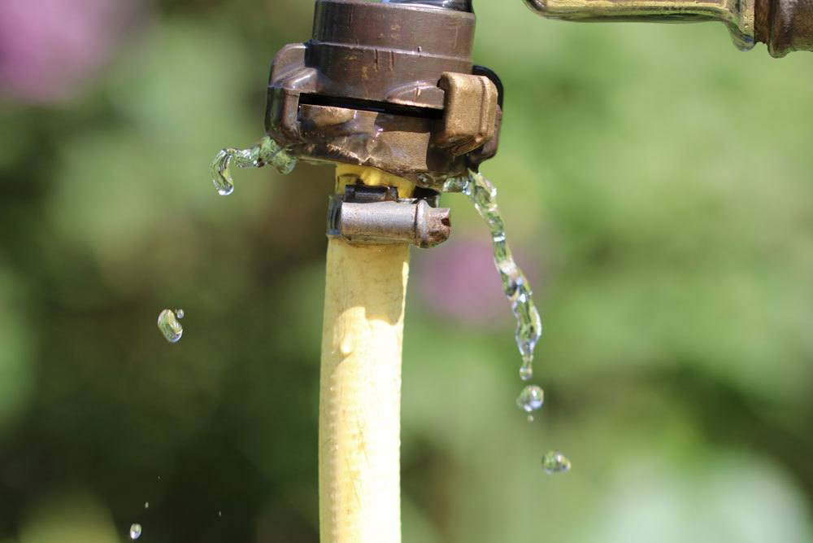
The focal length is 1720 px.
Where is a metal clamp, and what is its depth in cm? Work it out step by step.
Location: (386, 217)
Edge pixels: (328, 211), (449, 227)
Span in pixels = √((449 - 328)² + (227 - 211)²) = 122 px
Physical span ≈ 2.8 cm
Distance from the camera = focal length · physical span / span in pixels = 1720 · 2.8 / 122 = 39.5 cm
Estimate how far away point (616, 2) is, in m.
0.389
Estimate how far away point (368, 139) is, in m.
0.390
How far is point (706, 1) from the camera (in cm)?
38.8
